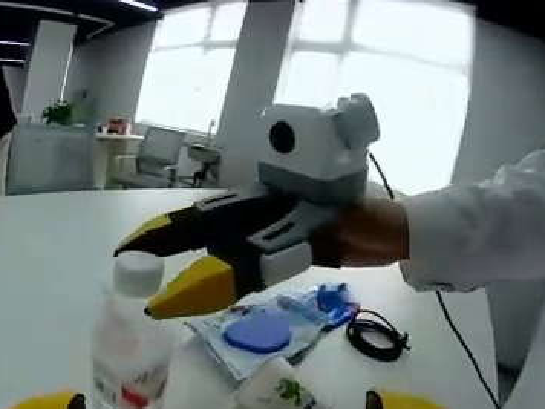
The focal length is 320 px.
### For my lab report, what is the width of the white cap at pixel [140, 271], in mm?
31 millimetres or so.

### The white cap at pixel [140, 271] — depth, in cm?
Close to 19.1 centimetres.

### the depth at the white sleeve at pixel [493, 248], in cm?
Somewhere near 19.9 centimetres.

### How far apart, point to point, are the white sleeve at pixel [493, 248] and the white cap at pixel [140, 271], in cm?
Approximately 27.5 centimetres.

